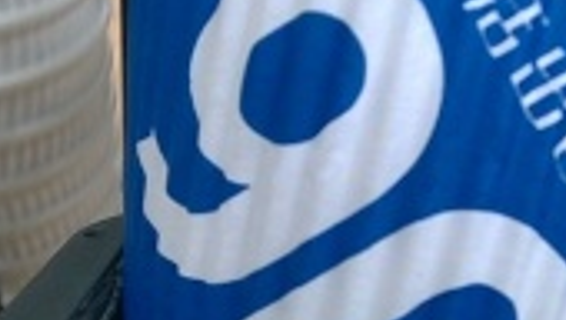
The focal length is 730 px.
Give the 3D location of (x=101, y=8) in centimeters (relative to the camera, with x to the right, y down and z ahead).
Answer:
(-4.5, -3.8, 18.8)

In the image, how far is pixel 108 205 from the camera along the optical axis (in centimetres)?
22.4

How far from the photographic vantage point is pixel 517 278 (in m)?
0.055

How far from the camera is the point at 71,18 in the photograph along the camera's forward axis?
0.174m

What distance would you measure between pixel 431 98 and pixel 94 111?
156 millimetres

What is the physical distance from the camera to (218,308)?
2.40 inches

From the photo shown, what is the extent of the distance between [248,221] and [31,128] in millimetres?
133

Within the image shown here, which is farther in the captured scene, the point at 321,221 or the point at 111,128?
the point at 111,128

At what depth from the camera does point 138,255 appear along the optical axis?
68mm

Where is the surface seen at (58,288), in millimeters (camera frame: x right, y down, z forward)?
(-24, 14, 77)

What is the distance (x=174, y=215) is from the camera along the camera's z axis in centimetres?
6.3

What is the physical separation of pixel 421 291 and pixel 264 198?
0.57 inches

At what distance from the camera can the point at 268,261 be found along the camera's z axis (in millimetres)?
58

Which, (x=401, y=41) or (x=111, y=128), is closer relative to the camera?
(x=401, y=41)

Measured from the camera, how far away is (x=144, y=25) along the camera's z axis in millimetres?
64

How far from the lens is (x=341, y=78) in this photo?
54 millimetres

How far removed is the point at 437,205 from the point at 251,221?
15 millimetres

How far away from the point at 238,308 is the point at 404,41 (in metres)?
0.025

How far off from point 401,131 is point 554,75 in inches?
0.47

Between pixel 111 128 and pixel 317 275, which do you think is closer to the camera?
pixel 317 275

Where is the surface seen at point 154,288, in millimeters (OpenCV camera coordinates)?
(-12, 12, 66)
